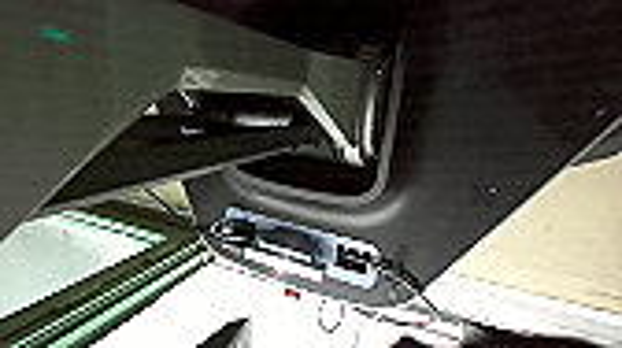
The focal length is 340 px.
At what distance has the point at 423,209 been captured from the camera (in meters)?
0.37

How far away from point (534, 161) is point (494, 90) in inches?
3.10

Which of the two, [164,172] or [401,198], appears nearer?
[164,172]

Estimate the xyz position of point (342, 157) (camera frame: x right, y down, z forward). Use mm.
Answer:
(32, -17, 334)

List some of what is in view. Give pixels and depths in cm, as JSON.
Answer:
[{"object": "socket strip", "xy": [294, 249], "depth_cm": 43.6}]

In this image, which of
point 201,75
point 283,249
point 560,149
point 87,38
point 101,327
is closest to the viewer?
point 87,38

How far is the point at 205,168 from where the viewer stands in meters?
0.17

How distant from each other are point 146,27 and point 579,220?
2.169 ft

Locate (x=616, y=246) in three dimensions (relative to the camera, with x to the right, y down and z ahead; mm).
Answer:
(481, 113, 523)

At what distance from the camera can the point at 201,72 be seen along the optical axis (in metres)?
0.14

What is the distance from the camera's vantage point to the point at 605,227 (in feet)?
1.72

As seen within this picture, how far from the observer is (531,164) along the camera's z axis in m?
0.32

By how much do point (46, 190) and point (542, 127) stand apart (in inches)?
14.73

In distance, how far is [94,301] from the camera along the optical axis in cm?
70.7

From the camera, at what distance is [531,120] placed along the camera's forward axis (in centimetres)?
32.0

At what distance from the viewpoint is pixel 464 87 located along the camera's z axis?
0.34 m

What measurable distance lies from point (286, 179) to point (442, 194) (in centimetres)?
18.3

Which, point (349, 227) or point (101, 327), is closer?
point (349, 227)
